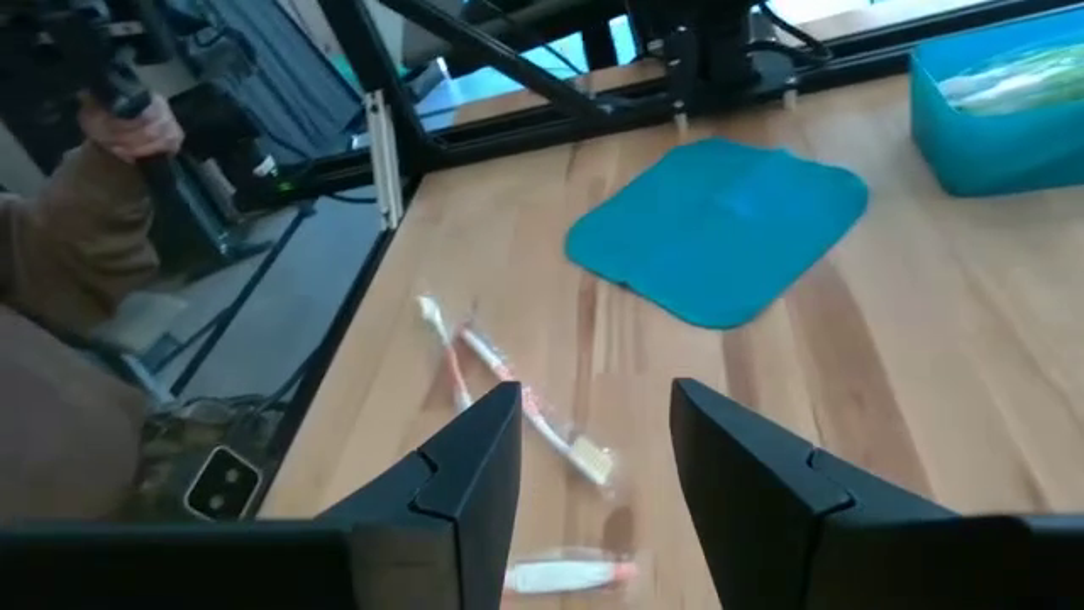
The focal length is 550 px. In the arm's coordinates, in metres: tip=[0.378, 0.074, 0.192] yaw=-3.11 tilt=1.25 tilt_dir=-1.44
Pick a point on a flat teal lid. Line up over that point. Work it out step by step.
Flat teal lid: at (720, 229)
Where the gripper would land: below the image
Offset right in the image ≈ 0.071 m
Offset up in the image ≈ 0.303 m
Image right, in the arm's axes = (cos(yaw), sin(yaw)) = (cos(-3.11), sin(-3.11)) = (-1.000, -0.032)
Image up, in the arm's axes = (-sin(yaw), cos(yaw)) = (0.032, -1.000)
Move = offset right · image right + offset up · image up = 0.071 · (-1.000, -0.032) + 0.303 · (0.032, -1.000) = (-0.061, -0.305) m
Goal = tip + move = (0.378, 0.074) + (-0.061, -0.305) = (0.317, -0.231) m
Distance to move = √((-0.061)² + (-0.305)²) = 0.311 m
Lined up already (within 0.02 m)? 0.311 ≥ 0.02, so no
